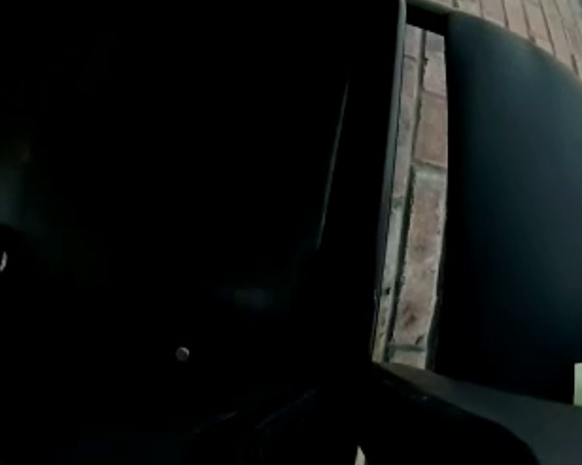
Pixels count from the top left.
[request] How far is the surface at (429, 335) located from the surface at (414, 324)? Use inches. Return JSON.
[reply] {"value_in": 1.0}
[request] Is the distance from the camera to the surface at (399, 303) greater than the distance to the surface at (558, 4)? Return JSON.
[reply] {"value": false}
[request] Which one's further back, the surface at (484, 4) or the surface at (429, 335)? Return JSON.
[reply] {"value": "surface at (484, 4)"}
